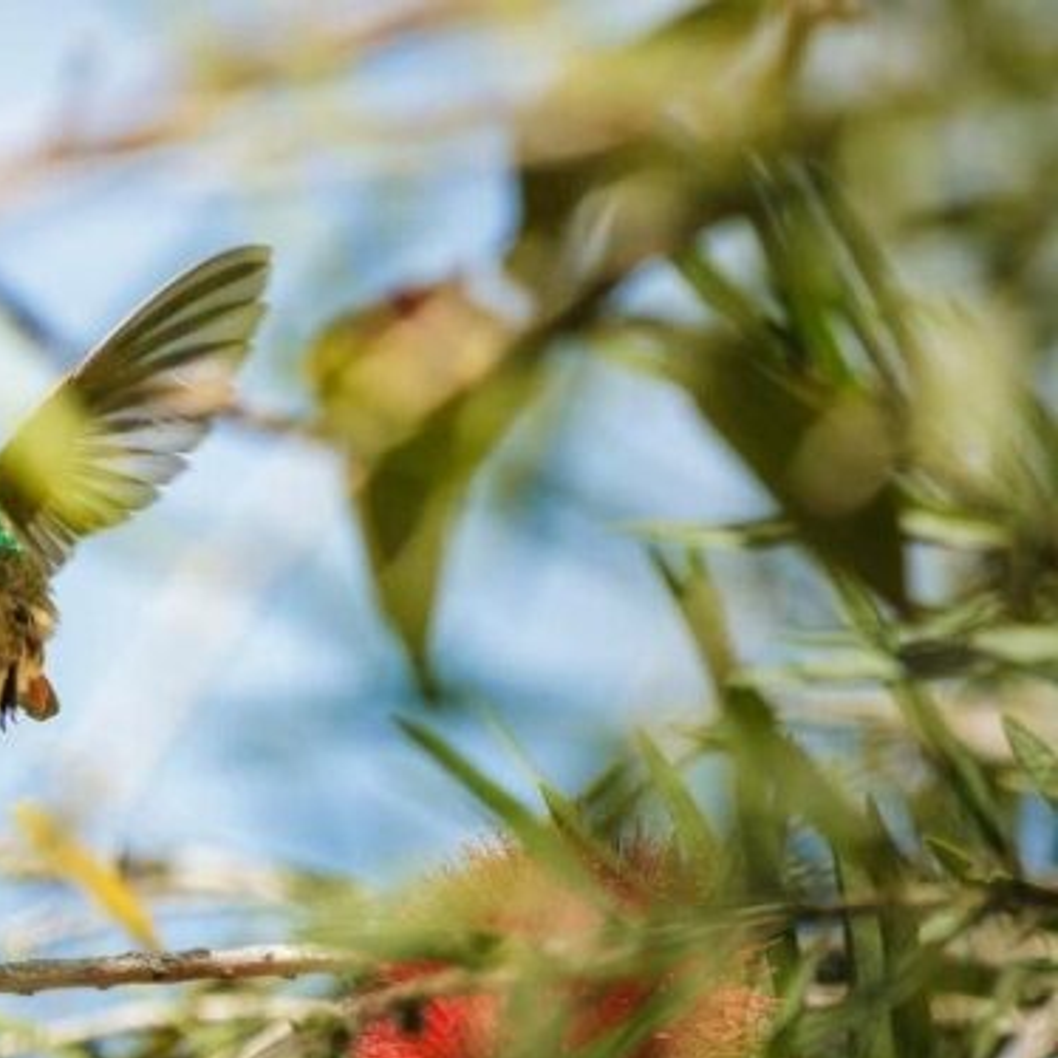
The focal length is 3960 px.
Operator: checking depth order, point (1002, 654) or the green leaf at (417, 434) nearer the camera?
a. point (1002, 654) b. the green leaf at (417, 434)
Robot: a. point (1002, 654)
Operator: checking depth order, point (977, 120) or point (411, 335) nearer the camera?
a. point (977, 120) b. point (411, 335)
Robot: a. point (977, 120)
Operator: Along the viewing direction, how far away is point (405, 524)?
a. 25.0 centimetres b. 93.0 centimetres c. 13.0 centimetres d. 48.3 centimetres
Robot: d. 48.3 centimetres
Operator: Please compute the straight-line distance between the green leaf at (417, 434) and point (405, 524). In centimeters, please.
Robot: 1.1 centimetres
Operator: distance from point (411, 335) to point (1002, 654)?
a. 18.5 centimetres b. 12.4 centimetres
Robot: b. 12.4 centimetres
